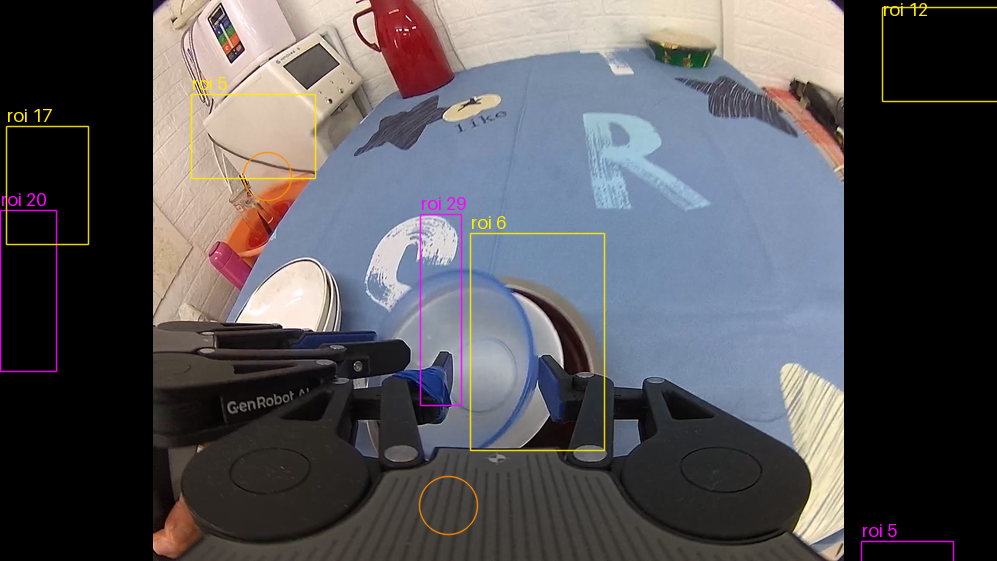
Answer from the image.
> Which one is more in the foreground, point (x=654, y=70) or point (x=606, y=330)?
point (x=606, y=330)
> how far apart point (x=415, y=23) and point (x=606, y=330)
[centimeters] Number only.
71.9
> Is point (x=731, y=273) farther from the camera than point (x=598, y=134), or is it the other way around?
point (x=598, y=134)
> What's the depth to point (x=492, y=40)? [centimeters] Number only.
61.2
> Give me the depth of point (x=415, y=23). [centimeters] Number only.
52.1
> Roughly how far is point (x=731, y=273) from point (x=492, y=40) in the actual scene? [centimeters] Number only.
72.5
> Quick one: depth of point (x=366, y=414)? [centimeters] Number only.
8.4
